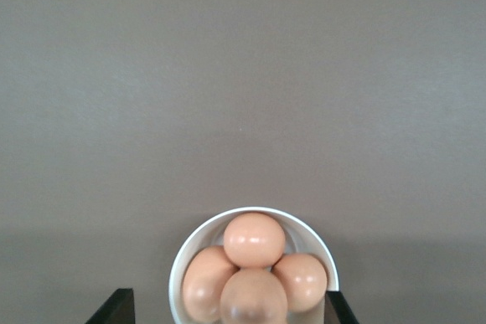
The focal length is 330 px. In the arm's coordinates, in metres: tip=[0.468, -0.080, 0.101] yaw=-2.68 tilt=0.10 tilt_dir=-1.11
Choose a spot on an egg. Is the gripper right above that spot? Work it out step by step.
Egg: at (209, 270)
Spot straight below the gripper: (236, 267)
Error right in the image ~ -0.020 m
Error up in the image ~ -0.006 m
Image right, in the arm's axes = (cos(yaw), sin(yaw)) = (cos(-2.68), sin(-2.68)) = (-0.895, -0.445)
Image up, in the arm's axes = (-sin(yaw), cos(yaw)) = (0.445, -0.895)
Move = error right * image right + error up * image up = -0.020 * (-0.895, -0.445) + (-0.006) * (0.445, -0.895) = (0.015, 0.014) m
Target = tip + move = (0.468, -0.080) + (0.015, 0.014) = (0.483, -0.066) m
Length of the move = sqrt(0.015**2 + 0.014**2) = 0.021 m
Lined up (within 0.02 m)? 0.021 >= 0.02, so no
